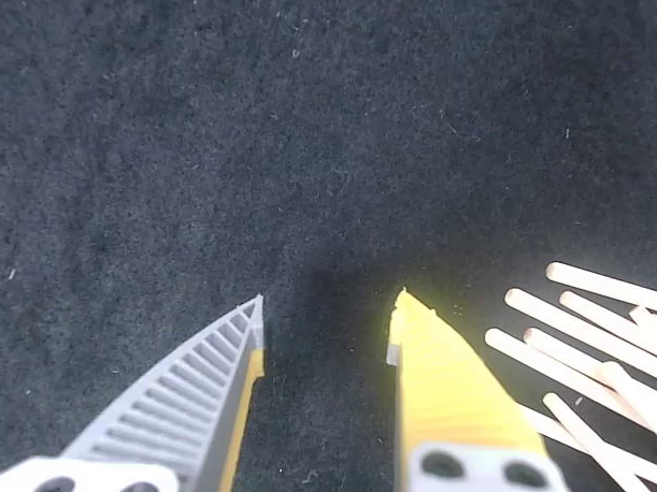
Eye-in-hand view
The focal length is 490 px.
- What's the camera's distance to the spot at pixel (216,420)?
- 0.087 meters
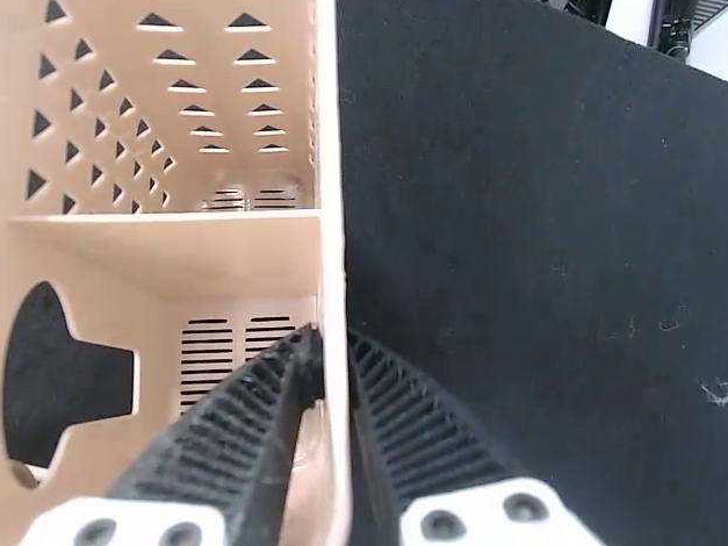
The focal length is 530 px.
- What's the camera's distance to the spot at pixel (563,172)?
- 0.292 meters
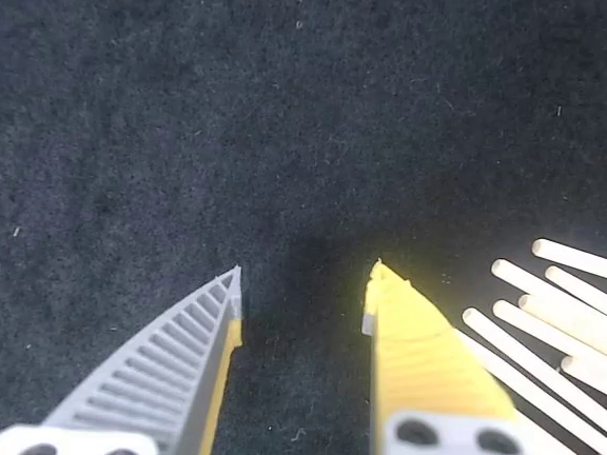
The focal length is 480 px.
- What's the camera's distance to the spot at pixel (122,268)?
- 0.141 meters
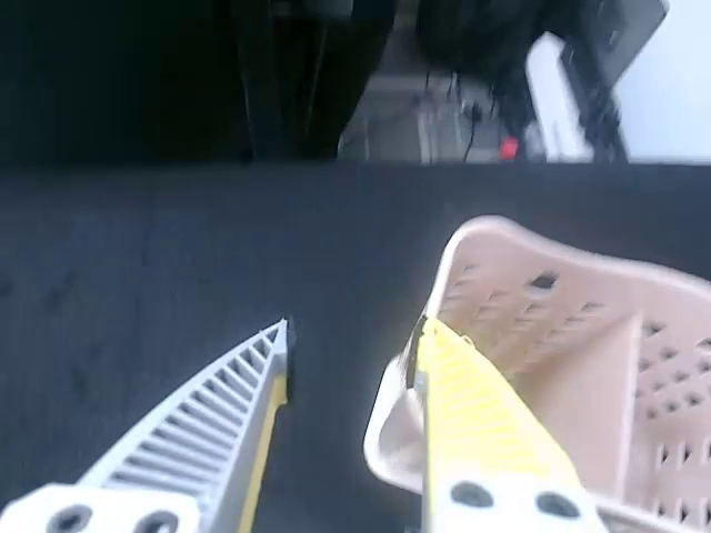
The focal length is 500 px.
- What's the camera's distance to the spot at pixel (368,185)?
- 0.379 meters
